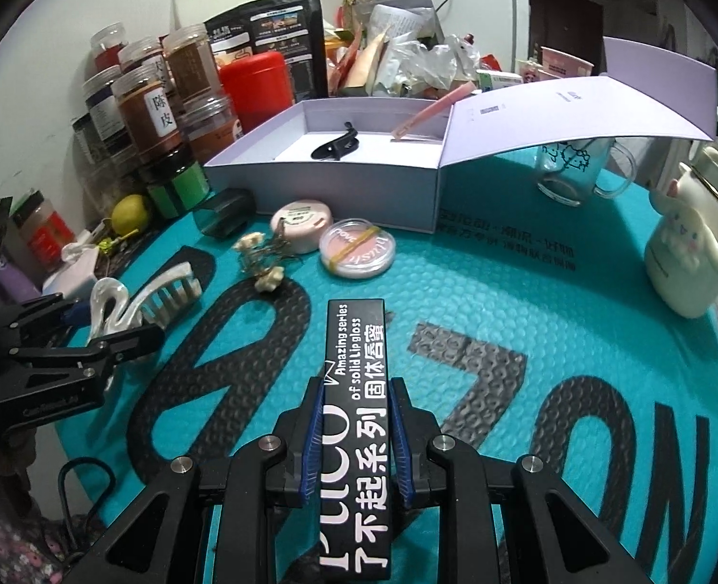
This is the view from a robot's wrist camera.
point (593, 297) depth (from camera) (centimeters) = 17.2
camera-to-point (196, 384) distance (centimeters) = 15.7
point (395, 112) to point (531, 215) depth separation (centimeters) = 11.0
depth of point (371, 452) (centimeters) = 9.2
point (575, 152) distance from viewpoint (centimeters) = 20.6
